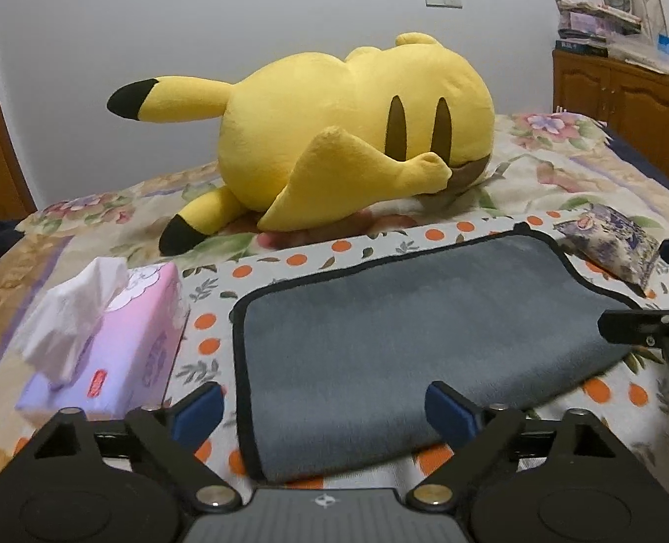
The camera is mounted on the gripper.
Question: Depth order question: does the surface at [369, 123] come after the surface at [379, 377] going away from the camera? (yes/no)
Answer: Yes.

Question: Can you tell how far the surface at [452, 411] is from the camera, in cm? No need to be exact.
Answer: 12

Question: I'd like the distance from the camera to the surface at [209, 206]. (in cm) No need to be exact.
Answer: 48

Question: Say the depth of the surface at [465, 89]. (in cm) No need to be exact.
Answer: 41

